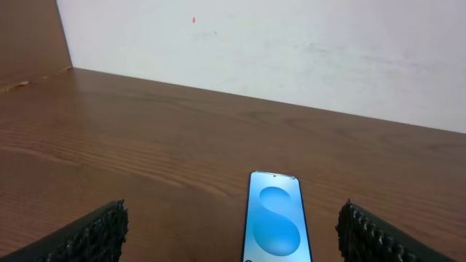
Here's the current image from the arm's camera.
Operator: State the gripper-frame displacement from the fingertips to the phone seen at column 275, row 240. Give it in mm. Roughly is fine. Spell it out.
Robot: right by forty-six millimetres, down by one hundred fifty-four millimetres, forward by one hundred thirteen millimetres
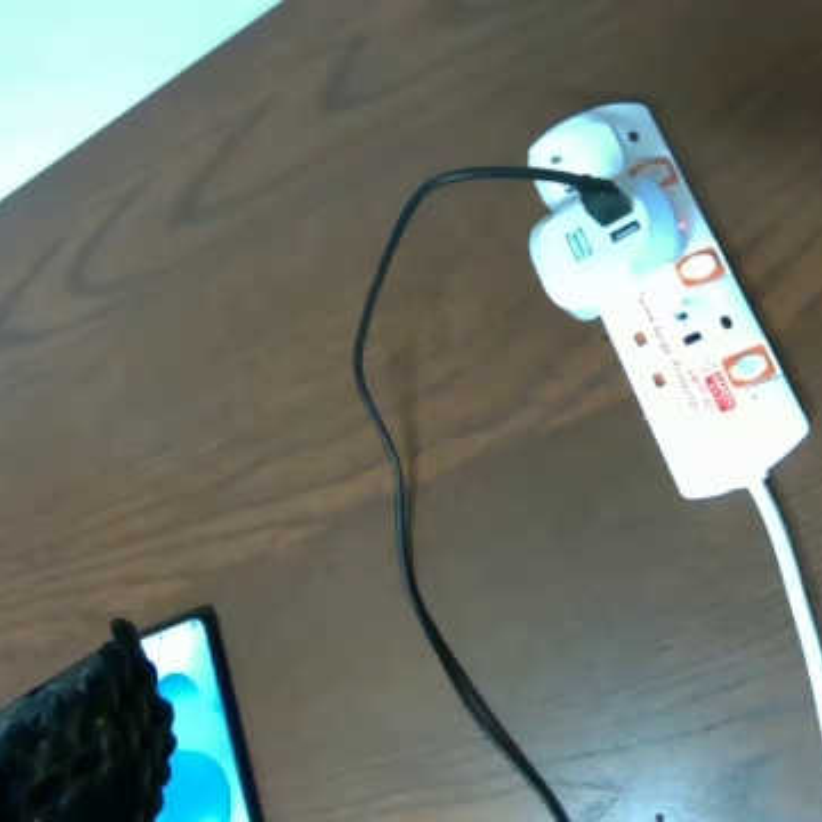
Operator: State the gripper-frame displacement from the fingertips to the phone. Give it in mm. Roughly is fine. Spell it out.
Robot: left by one hundred seventy-eight millimetres, down by three hundred eighteen millimetres, forward by two hundred thirty-two millimetres
